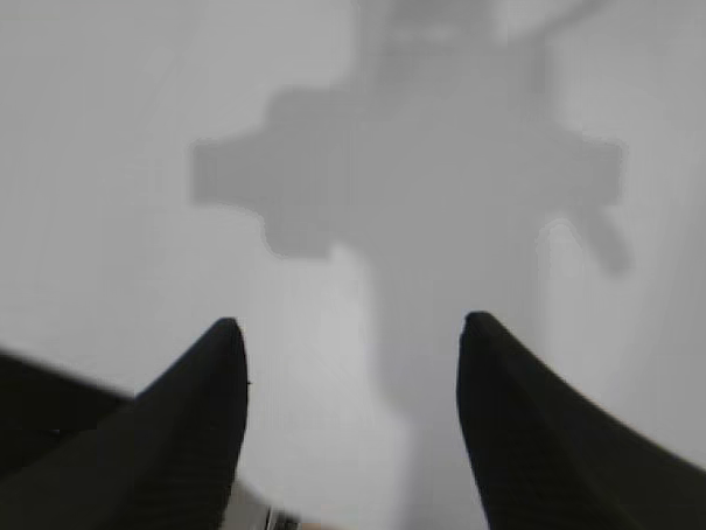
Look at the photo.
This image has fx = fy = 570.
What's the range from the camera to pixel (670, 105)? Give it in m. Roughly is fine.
It's about 0.19 m away.

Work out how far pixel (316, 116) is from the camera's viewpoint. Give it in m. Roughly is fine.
It's roughly 0.20 m from the lens.

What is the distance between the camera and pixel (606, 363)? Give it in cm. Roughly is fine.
Close to 21 cm.

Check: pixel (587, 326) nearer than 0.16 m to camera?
no

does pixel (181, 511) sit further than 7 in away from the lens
no

